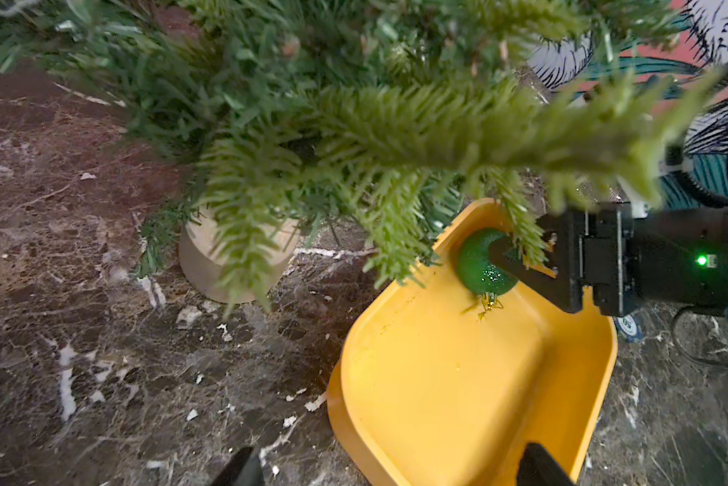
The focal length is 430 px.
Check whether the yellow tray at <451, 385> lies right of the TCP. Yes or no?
Yes.

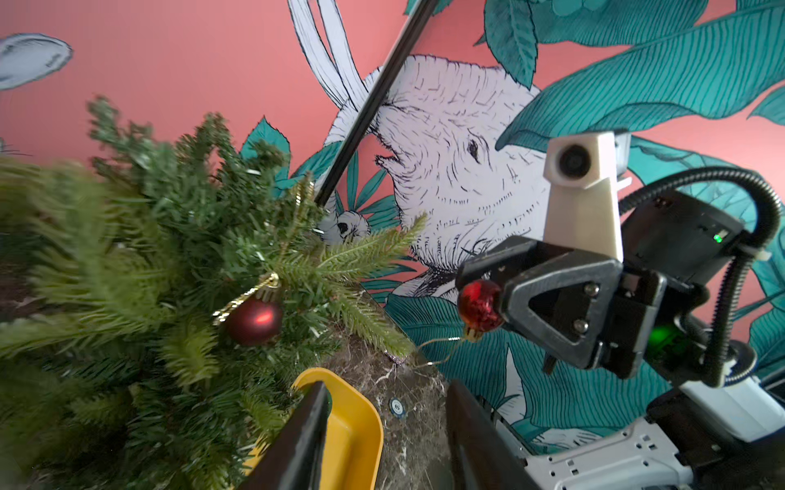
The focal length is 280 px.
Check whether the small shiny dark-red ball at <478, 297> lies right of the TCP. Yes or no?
Yes.

